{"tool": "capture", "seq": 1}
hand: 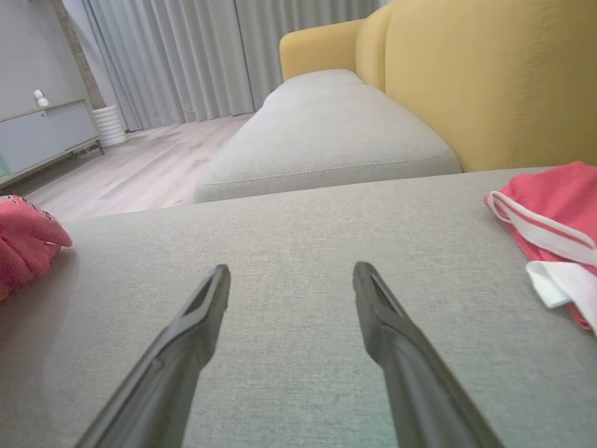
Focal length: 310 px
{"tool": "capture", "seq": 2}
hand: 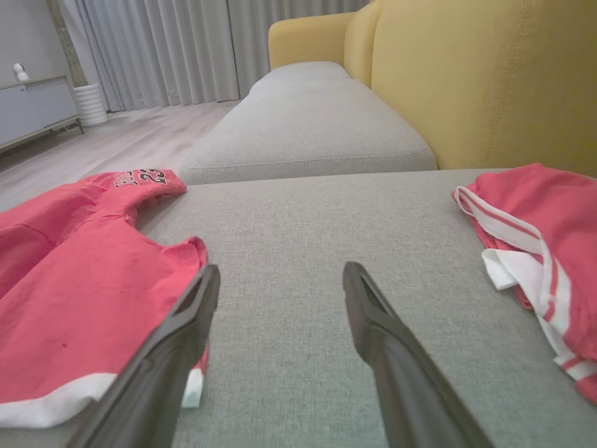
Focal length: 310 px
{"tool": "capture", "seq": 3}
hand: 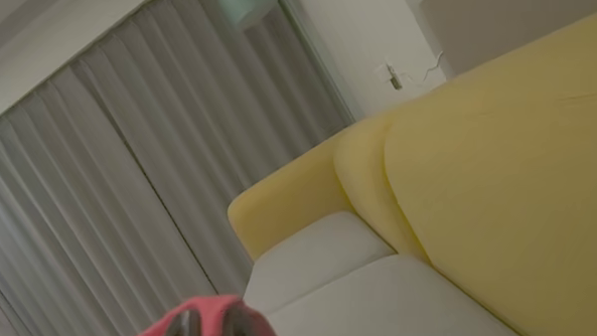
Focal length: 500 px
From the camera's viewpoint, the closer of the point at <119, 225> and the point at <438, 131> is the point at <438, 131>.
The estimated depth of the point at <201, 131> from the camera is 140.9 inches.
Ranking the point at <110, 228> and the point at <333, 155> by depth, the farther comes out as the point at <110, 228>.
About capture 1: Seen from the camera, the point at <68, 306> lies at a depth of 9.7 inches.
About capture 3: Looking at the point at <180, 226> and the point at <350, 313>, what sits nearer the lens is the point at <350, 313>.
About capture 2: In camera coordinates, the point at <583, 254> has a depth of 8.3 inches.
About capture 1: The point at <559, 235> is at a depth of 8.1 inches.
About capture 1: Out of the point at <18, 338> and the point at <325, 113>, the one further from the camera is the point at <325, 113>.
